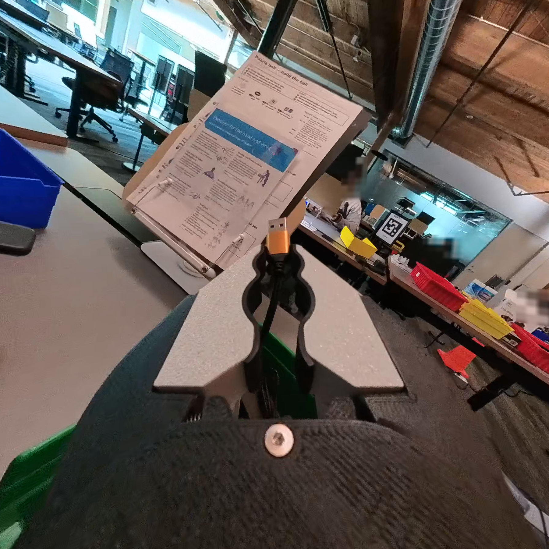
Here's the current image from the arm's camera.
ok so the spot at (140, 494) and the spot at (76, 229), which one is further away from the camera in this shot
The spot at (76, 229) is deeper.
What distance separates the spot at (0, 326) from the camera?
30.9 centimetres, roughly.
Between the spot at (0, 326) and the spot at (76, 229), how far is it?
Somewhere around 27.1 centimetres.
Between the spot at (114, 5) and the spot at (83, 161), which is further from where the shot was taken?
The spot at (114, 5), I'd say.
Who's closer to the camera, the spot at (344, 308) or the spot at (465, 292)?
The spot at (344, 308) is nearer.
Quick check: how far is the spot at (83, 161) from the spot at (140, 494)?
Looks like 103.0 centimetres.
